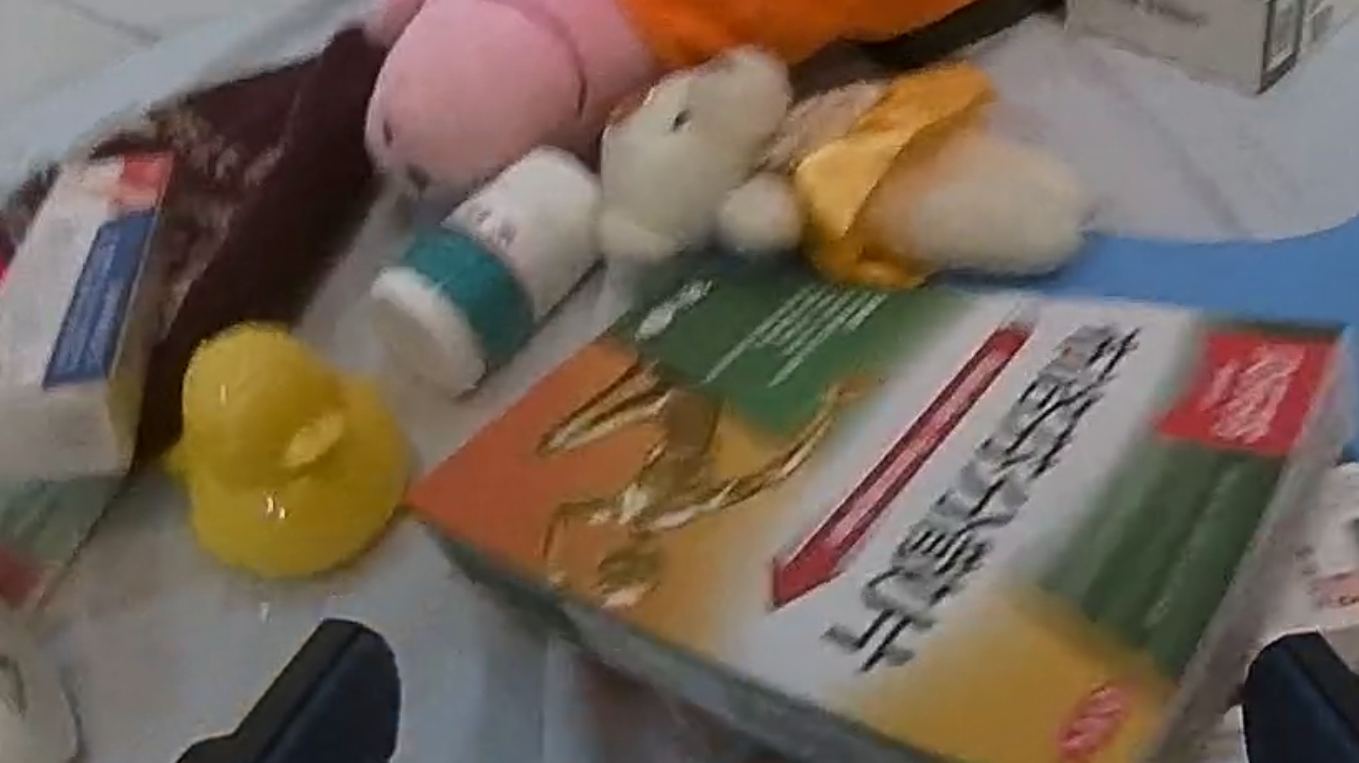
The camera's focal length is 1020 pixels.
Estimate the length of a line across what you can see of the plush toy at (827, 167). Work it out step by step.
Real span ≈ 10.7 cm
Edges: (601, 151), (1083, 187)
Apparent span = √((1083 − 601)² + (187 − 151)²) = 483 px
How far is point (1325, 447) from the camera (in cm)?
12.8
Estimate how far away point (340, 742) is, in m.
0.09
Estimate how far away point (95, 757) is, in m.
0.16
